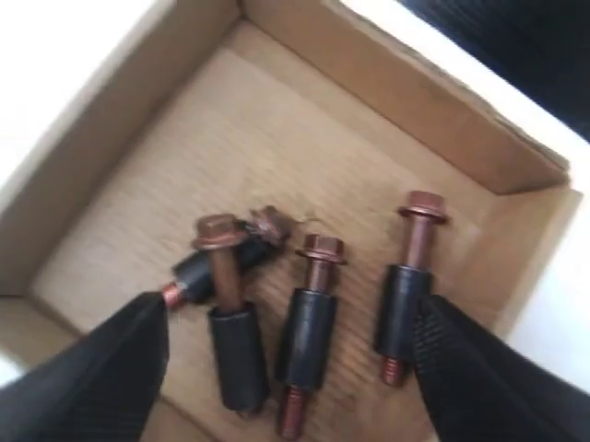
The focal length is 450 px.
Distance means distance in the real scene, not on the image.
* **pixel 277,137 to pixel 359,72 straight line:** 4.3 centimeters.
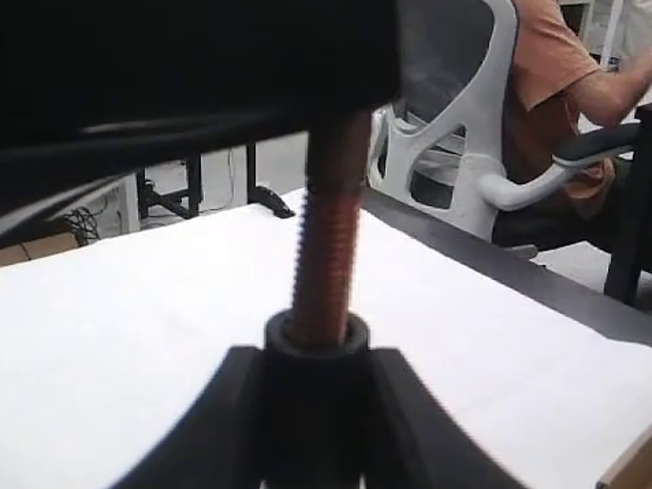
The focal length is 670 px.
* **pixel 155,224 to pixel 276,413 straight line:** 236.2 centimeters.
